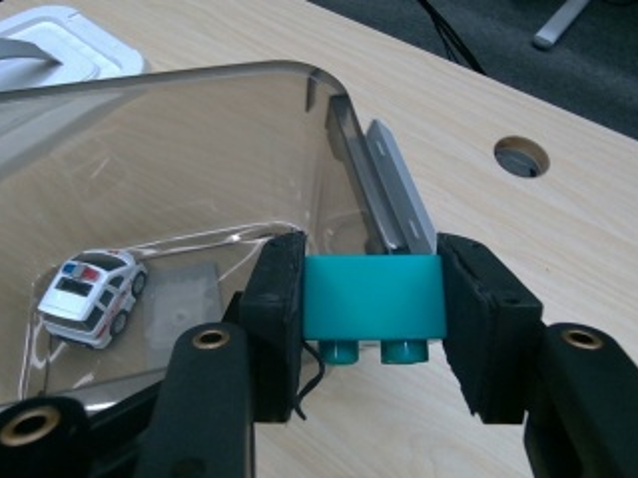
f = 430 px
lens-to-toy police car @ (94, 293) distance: 0.259 m
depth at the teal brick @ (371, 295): 0.093 m
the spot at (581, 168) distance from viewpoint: 0.374 m
